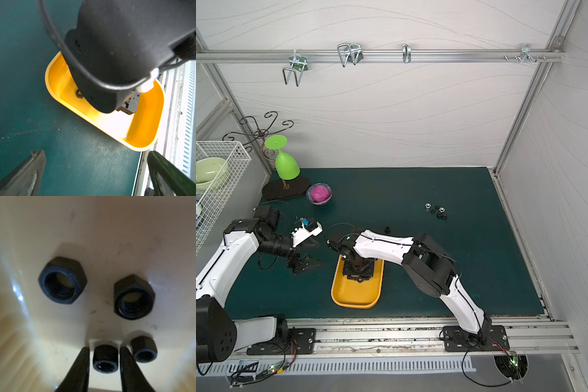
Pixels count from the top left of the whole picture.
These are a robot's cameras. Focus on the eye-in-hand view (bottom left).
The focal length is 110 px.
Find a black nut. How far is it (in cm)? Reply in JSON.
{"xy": [105, 360], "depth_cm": 8.2}
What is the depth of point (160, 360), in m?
0.09
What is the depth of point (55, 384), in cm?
12.7
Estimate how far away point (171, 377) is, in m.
0.10
